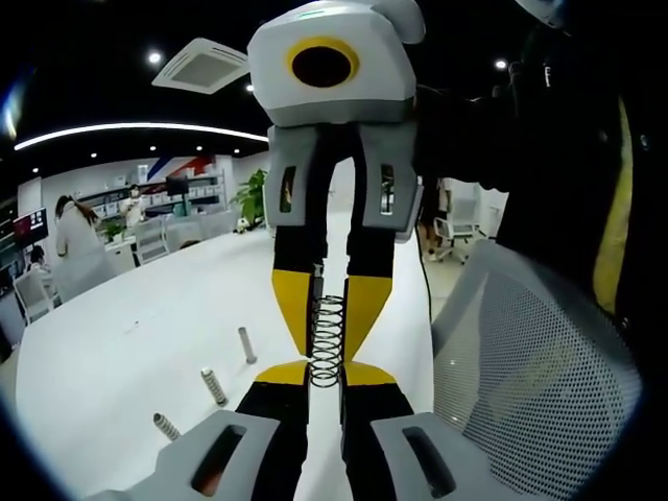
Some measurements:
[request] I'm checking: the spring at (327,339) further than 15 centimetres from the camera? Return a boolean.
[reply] False
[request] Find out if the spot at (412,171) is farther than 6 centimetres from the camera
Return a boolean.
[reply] True
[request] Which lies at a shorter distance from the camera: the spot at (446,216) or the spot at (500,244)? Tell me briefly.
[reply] The spot at (500,244).
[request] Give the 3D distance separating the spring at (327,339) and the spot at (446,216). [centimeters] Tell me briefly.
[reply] Roughly 307.9 centimetres.
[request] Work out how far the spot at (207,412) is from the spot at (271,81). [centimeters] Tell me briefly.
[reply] Around 30.9 centimetres, point to point.
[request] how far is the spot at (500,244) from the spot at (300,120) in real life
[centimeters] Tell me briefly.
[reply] Around 29.7 centimetres.
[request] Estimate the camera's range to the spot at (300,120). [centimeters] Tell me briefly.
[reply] About 9.9 centimetres.
